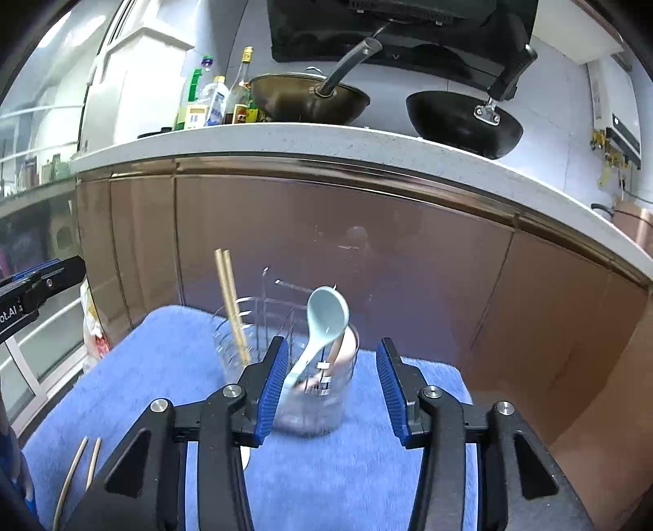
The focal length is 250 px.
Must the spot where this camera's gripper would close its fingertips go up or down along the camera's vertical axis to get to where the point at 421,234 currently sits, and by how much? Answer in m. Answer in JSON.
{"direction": "up", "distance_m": 0.096}

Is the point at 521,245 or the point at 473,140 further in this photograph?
the point at 473,140

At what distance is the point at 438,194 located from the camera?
0.971 feet

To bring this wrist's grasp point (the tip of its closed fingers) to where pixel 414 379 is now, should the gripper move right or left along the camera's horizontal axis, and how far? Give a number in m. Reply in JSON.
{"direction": "right", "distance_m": 0.030}

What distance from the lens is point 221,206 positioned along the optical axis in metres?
0.36

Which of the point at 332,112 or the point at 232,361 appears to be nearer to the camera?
the point at 232,361

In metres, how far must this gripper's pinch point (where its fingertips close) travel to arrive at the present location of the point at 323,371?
0.10

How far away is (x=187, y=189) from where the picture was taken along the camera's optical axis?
0.36m

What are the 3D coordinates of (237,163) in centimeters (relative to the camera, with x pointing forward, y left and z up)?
(32.6, 14.0, 17.0)

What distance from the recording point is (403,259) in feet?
1.12

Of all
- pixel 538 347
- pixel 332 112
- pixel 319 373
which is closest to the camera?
pixel 319 373

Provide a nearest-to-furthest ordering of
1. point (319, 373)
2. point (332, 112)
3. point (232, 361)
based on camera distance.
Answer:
point (319, 373) → point (232, 361) → point (332, 112)

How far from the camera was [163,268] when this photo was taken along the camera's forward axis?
433 millimetres

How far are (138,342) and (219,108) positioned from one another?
2.009ft

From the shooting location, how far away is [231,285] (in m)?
0.24

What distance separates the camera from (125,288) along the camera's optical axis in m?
0.49

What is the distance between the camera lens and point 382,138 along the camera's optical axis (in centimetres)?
27.3

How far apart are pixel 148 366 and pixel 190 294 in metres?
0.18

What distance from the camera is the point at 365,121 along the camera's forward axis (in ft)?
2.44

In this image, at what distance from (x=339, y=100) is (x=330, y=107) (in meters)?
0.03

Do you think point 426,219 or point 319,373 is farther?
point 426,219

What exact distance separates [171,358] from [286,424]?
0.703 feet

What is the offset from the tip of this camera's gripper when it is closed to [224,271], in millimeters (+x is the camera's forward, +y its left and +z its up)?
(107, 109, 43)

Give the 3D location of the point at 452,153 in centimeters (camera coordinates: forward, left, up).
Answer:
(26.1, -15.0, 15.6)

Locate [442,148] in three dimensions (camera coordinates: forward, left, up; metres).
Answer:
(0.261, -0.137, 0.161)

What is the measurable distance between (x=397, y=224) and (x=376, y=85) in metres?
0.70

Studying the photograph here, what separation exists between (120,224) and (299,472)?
59.9cm
